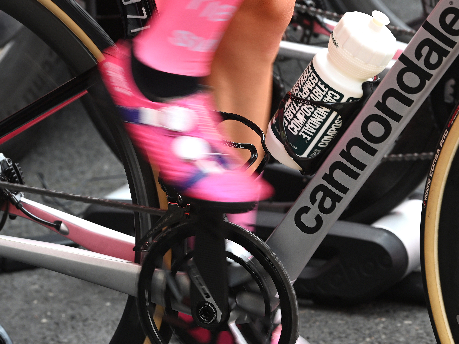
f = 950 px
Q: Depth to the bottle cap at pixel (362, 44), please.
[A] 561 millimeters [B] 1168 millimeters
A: [B]
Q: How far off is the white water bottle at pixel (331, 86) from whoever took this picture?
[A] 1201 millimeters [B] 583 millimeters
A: [A]
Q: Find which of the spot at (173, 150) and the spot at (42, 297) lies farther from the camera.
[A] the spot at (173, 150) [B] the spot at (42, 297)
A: [B]
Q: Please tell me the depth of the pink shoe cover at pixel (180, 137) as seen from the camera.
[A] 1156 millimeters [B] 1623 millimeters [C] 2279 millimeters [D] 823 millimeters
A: [A]
